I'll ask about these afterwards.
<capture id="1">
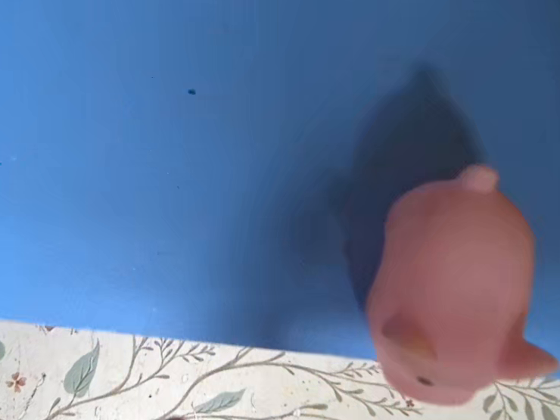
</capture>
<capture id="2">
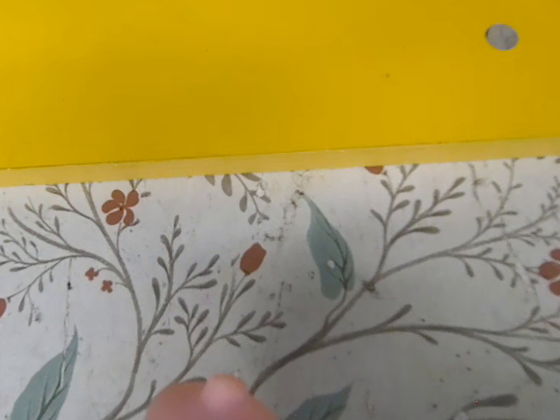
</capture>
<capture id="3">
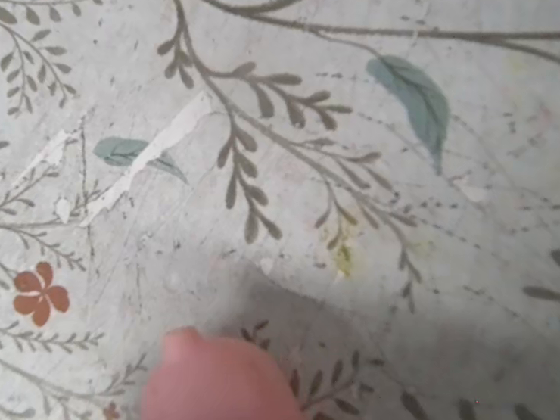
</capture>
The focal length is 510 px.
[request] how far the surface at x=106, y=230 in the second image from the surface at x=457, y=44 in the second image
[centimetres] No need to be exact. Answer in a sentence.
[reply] The distance of the surface at x=106, y=230 in the second image from the surface at x=457, y=44 in the second image is about 13 centimetres.
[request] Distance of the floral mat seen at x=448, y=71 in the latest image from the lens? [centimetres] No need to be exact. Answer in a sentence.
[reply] Judging by eye, the floral mat seen at x=448, y=71 in the latest image is 12 centimetres from the camera.
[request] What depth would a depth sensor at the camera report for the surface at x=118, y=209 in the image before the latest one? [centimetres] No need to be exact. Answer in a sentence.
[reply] The surface at x=118, y=209 in the image before the latest one has a depth from the camera of 17 centimetres.
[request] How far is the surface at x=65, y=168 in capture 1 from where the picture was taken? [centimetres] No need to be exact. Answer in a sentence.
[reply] From the lens, the surface at x=65, y=168 in capture 1 is about 13 centimetres away.
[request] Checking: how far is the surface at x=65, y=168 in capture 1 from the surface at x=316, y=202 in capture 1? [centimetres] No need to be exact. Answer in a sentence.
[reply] Going straight from the surface at x=65, y=168 in capture 1 to the surface at x=316, y=202 in capture 1 covers 7 centimetres.
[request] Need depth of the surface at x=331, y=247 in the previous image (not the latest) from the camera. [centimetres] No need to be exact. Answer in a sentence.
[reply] The distance between the lens and the surface at x=331, y=247 in the previous image (not the latest) is 17 centimetres.
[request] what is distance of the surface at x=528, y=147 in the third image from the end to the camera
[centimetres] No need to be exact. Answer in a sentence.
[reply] The distance from the camera to the surface at x=528, y=147 in the third image from the end comes out to 13 centimetres.
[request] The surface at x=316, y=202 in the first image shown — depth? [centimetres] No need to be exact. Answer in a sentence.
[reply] The estimated depth of the surface at x=316, y=202 in the first image shown from the camera is 13 centimetres.
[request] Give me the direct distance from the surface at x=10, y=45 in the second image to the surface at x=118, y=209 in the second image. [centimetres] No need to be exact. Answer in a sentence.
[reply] The real-world distance between the surface at x=10, y=45 in the second image and the surface at x=118, y=209 in the second image is approximately 7 centimetres.
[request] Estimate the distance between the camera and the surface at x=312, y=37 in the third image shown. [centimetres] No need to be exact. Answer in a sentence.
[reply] The depth of the surface at x=312, y=37 in the third image shown is 12 centimetres.
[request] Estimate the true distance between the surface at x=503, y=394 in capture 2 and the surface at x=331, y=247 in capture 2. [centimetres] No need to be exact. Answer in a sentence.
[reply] Going straight from the surface at x=503, y=394 in capture 2 to the surface at x=331, y=247 in capture 2 covers 6 centimetres.
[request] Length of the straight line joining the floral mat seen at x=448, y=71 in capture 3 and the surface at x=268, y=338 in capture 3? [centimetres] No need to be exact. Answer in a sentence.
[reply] The straight-line distance between the floral mat seen at x=448, y=71 in capture 3 and the surface at x=268, y=338 in capture 3 is 7 centimetres.
